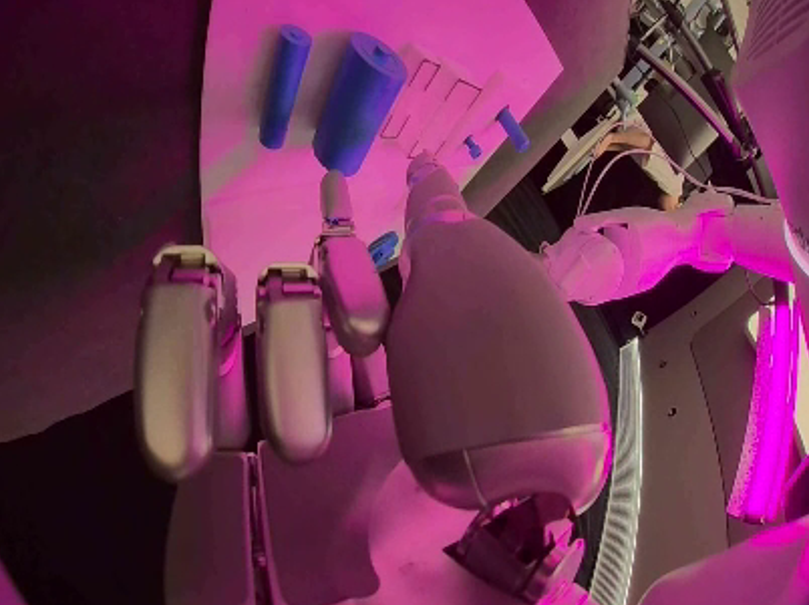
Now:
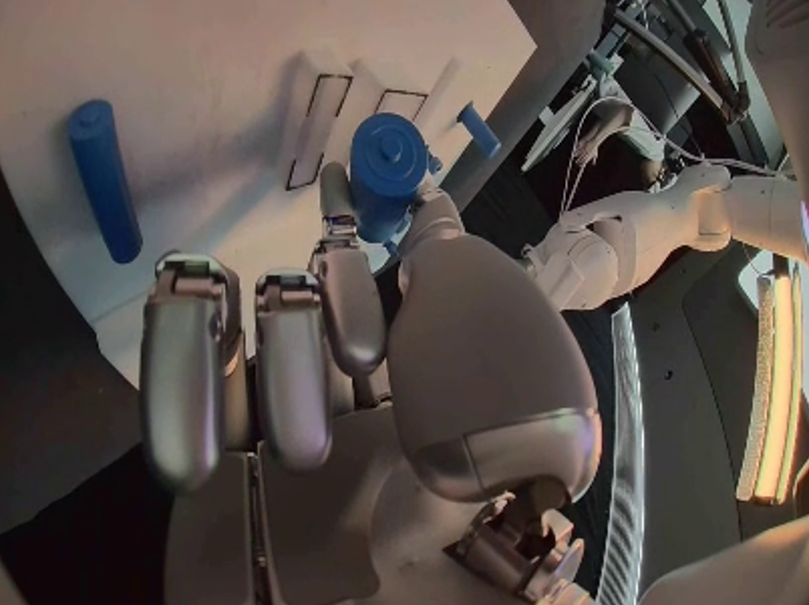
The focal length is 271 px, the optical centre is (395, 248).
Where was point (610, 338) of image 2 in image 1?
[617, 370]
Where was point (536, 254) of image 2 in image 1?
[552, 250]
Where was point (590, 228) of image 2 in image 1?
[601, 231]
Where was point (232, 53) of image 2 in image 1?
[376, 30]
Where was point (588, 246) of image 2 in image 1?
[597, 244]
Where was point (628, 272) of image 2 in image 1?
[632, 273]
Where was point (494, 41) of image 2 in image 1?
[529, 59]
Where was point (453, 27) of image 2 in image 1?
[502, 45]
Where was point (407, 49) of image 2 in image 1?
[470, 55]
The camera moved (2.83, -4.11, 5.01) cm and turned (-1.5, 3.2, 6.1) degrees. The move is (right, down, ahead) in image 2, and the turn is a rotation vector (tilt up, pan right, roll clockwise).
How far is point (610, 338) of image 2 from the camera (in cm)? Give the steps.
Same point in image 1: (617, 370)
Lens distortion: too large to triangulate
Depth ≈ 215.2 cm
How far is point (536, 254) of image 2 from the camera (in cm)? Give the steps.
Same point in image 1: (552, 250)
Lens distortion: too large to triangulate
Depth ≈ 34.9 cm
